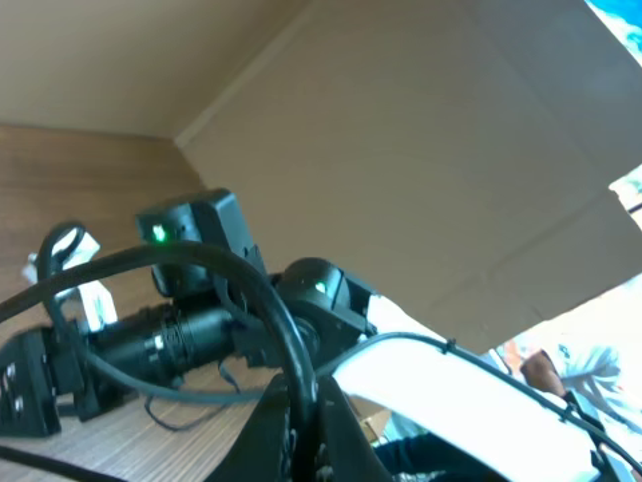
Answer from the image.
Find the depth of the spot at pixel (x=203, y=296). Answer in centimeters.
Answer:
31.1 centimeters
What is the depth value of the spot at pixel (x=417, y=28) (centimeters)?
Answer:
79.3 centimeters
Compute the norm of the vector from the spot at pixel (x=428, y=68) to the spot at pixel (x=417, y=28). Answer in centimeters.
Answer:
7.5 centimeters
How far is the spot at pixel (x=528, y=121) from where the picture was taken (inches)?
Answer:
30.0 inches
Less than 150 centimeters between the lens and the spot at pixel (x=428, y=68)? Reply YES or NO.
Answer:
YES
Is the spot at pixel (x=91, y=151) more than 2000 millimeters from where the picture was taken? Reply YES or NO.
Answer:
NO
